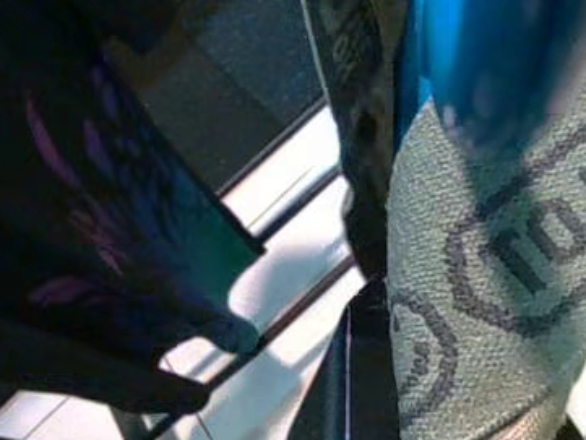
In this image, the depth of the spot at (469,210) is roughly 60 mm.
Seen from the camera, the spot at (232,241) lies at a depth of 825 mm.
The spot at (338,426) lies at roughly 66 mm from the camera.
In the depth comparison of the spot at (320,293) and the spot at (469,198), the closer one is the spot at (469,198).
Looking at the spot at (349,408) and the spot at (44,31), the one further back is the spot at (44,31).
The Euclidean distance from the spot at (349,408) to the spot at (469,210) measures 23 mm.
